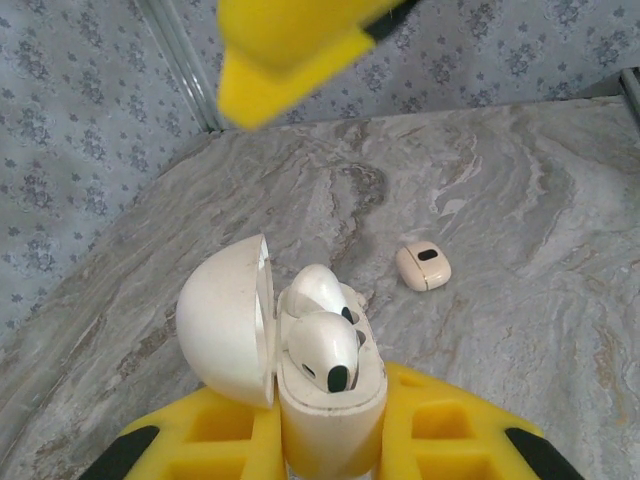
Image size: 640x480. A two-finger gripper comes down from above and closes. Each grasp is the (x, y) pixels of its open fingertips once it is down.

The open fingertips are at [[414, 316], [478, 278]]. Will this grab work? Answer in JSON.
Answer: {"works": false, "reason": "misses"}

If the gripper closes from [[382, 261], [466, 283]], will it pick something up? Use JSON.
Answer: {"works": true}

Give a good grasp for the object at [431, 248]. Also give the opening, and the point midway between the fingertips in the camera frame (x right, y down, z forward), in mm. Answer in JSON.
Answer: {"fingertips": [[392, 282], [453, 259]], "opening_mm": 65, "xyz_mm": [103, 30, 385]}

